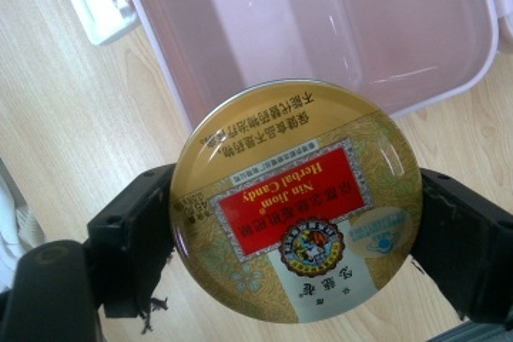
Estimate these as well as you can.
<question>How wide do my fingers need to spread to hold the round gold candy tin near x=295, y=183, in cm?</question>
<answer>6.8 centimetres</answer>
